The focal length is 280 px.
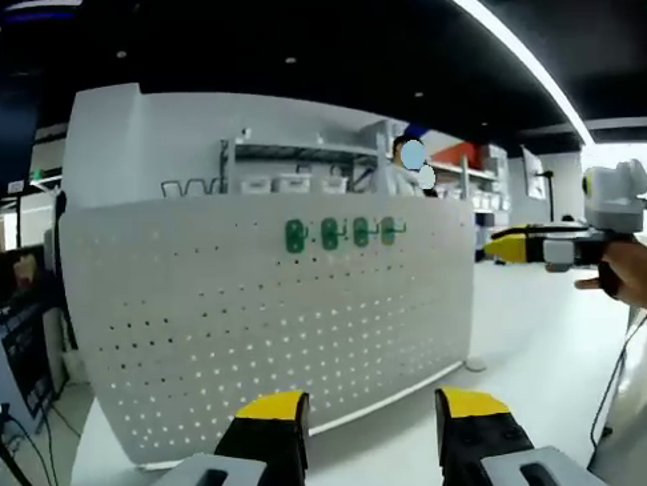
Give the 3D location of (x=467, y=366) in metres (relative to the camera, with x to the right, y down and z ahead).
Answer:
(0.318, 0.280, 0.532)

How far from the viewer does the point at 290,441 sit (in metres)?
0.07

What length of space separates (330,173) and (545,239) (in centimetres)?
314.3

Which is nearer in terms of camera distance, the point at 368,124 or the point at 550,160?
the point at 368,124

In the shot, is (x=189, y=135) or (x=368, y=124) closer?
(x=189, y=135)

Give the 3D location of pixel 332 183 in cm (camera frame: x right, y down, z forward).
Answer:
(7.1, -54.6, 255.0)

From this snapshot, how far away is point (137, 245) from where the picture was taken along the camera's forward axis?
0.928 ft

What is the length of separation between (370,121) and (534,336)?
332.2 cm

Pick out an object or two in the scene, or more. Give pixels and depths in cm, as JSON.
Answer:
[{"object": "white pegboard mounting plate", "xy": [270, 320], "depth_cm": 35.9}, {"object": "white table", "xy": [377, 466], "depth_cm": 29.6}]

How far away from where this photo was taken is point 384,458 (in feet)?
1.02

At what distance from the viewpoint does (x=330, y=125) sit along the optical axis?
3.14m

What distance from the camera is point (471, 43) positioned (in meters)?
1.97

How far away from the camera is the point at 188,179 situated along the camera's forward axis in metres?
2.51

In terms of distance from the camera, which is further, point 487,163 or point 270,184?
point 487,163

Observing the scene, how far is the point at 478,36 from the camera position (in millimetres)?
1849

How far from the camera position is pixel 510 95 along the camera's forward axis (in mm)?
2734

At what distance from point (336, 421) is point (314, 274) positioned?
10.07 inches

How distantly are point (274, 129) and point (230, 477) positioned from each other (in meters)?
3.13
